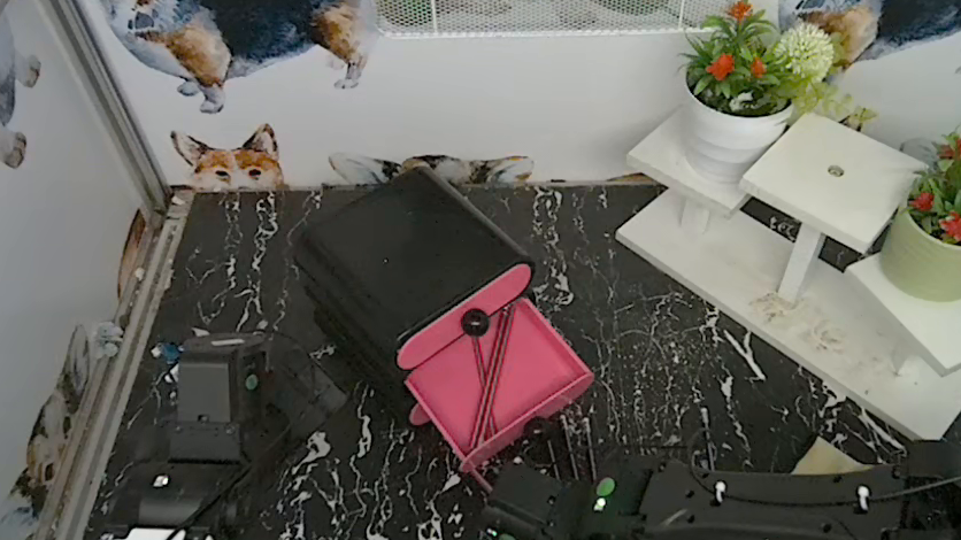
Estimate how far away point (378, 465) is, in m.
0.966
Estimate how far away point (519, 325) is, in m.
0.990
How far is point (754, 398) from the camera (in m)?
1.021
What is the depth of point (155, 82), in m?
1.124
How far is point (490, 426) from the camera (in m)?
0.913
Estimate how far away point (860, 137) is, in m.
0.967
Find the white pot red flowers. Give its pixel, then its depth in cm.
(744, 79), 92.1 cm
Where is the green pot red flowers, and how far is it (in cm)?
(944, 240), 83.5 cm
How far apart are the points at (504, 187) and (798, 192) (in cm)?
46.7
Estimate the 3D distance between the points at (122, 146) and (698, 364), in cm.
81.4
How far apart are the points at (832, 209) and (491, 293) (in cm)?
37.1
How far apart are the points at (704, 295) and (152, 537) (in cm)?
75.5
